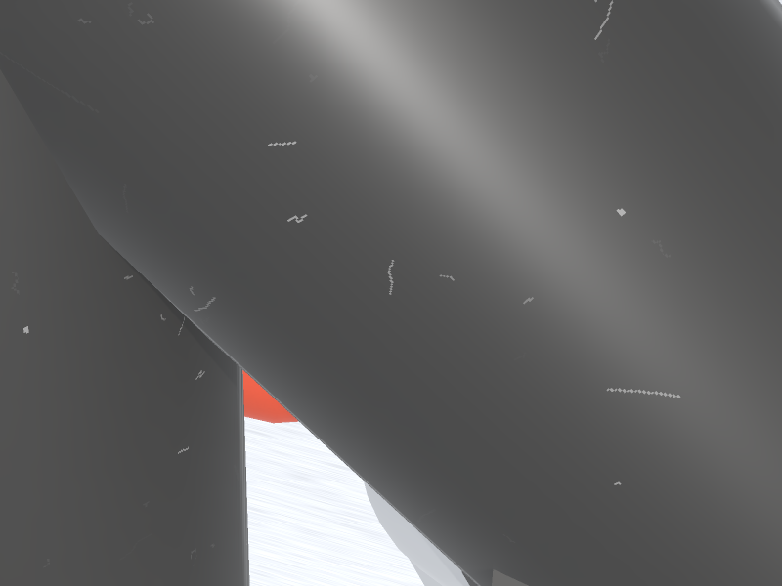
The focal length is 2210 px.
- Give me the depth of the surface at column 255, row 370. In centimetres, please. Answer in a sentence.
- The depth is 24.2 cm.
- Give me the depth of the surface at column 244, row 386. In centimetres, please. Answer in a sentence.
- The depth is 58.7 cm.
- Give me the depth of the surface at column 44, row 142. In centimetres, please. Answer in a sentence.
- The depth is 22.0 cm.
